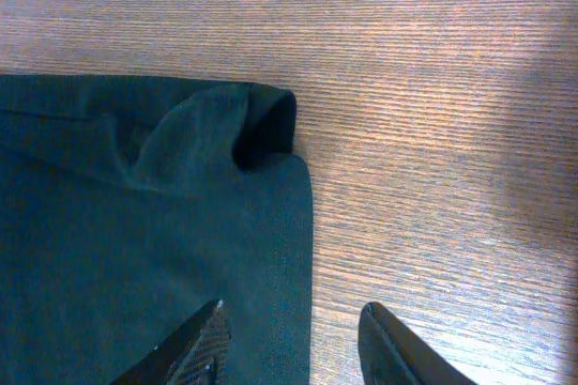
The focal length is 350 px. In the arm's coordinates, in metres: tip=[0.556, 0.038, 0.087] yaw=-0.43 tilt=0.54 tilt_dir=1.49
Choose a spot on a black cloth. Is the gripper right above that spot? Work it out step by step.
Black cloth: pixel (132, 190)
Going straight down, the gripper lands at: (328, 270)
Offset right in the image ≈ -0.118 m
Offset up in the image ≈ 0.044 m
Image right, in the arm's axes = (cos(yaw), sin(yaw)) = (cos(-0.43), sin(-0.43)) = (0.909, -0.417)
Image up, in the arm's axes = (-sin(yaw), cos(yaw)) = (0.417, 0.909)
Move = offset right × image right + offset up × image up = -0.118 × (0.909, -0.417) + 0.044 × (0.417, 0.909) = (-0.089, 0.089) m
New position = tip + move = (0.556, 0.038) + (-0.089, 0.089) = (0.467, 0.127) m
Distance to move = √((-0.089)² + 0.089²) = 0.126 m
Lined up (within 0.02 m)? 0.126 ≥ 0.02, so no
